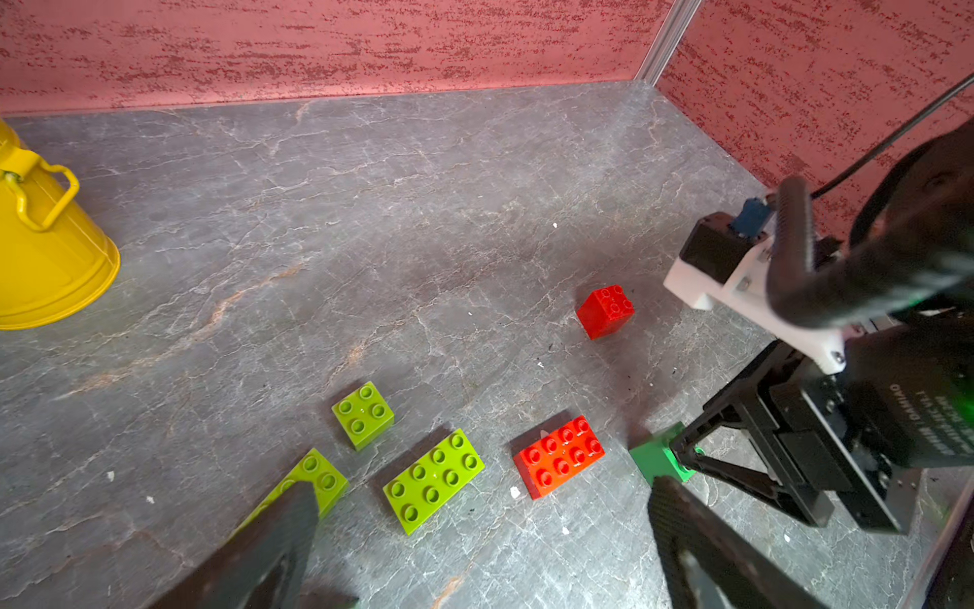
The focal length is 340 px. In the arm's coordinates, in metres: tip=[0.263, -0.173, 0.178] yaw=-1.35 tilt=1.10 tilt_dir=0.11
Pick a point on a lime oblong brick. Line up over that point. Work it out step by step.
Lime oblong brick: at (431, 479)
Where the gripper would land: (429, 536)
Offset right in the image: about -0.003 m
Offset up in the image: about 0.029 m
Image right, in the arm's axes = (cos(yaw), sin(yaw)) = (cos(-1.35), sin(-1.35)) = (0.219, -0.976)
Image up, in the arm's axes = (-sin(yaw), cos(yaw)) = (0.976, 0.219)
Move = offset right * image right + offset up * image up = -0.003 * (0.219, -0.976) + 0.029 * (0.976, 0.219) = (0.028, 0.009) m
Goal = tip + move = (0.263, -0.173) + (0.028, 0.009) = (0.291, -0.164) m
Length of the move = sqrt(0.028^2 + 0.009^2) = 0.029 m
Already lined up (within 0.02 m)? 0.029 >= 0.02, so no
